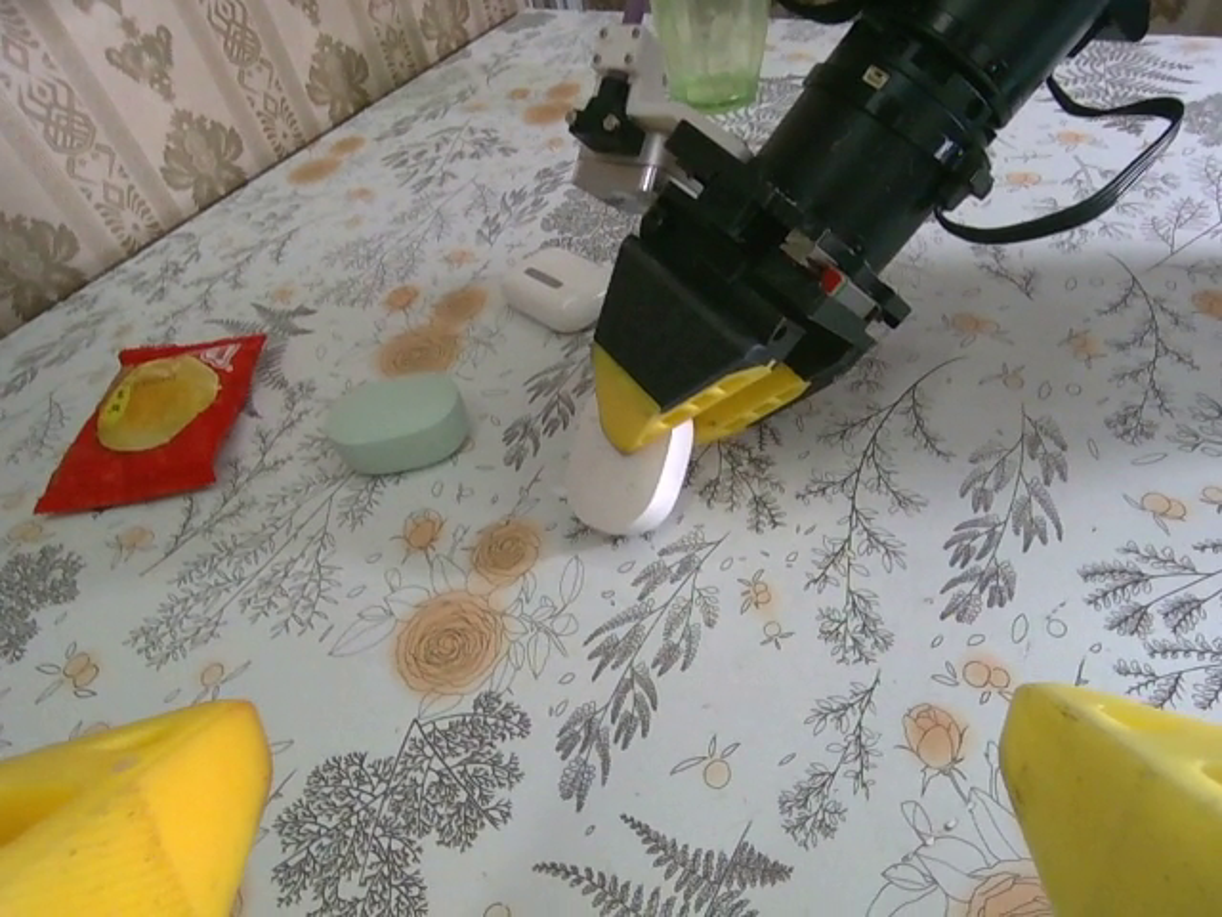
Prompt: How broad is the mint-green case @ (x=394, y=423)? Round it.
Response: 6 cm

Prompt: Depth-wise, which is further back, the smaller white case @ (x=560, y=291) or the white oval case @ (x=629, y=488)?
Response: the smaller white case

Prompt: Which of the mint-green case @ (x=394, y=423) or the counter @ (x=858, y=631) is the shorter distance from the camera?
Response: the counter

